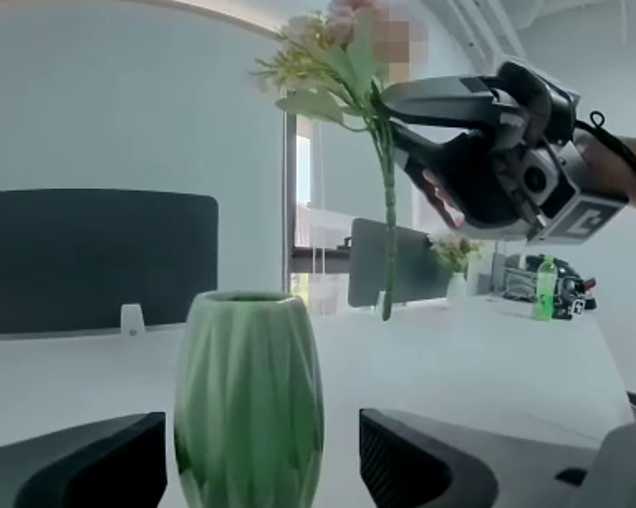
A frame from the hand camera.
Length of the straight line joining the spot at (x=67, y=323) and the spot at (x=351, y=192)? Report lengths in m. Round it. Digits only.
0.96

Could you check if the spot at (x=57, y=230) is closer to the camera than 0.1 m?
nope

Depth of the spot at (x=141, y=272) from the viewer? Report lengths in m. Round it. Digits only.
0.35

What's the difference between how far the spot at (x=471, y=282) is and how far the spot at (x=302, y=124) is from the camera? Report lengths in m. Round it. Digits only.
0.49

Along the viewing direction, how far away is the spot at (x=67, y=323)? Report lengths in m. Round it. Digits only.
0.27

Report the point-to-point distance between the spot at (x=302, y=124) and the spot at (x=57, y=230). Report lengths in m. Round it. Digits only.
0.88

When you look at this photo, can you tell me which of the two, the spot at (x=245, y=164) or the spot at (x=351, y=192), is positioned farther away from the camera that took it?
spot at (x=351, y=192)

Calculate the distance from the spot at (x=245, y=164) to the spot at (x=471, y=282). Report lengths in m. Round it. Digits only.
1.40

